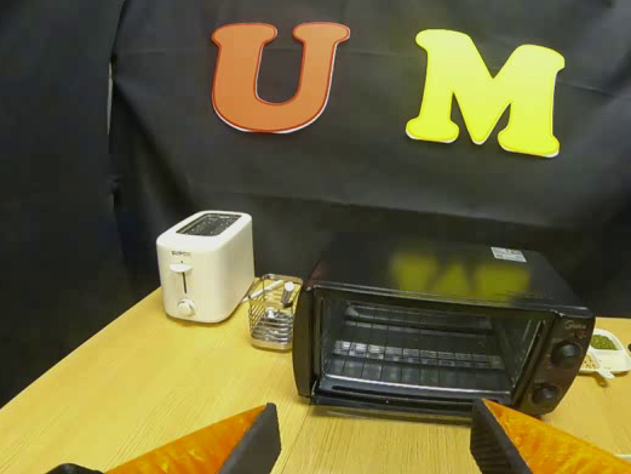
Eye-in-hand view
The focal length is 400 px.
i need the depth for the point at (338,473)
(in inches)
Approximately 13.0 inches.

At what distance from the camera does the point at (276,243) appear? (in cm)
The camera is 84.9 centimetres from the point at (276,243).

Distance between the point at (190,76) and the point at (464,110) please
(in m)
It comes to 0.602 metres.

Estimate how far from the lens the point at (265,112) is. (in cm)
Depth: 78.1 centimetres.

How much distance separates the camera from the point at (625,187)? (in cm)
I'd say 64.5 centimetres.

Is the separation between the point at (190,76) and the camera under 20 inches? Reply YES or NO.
NO

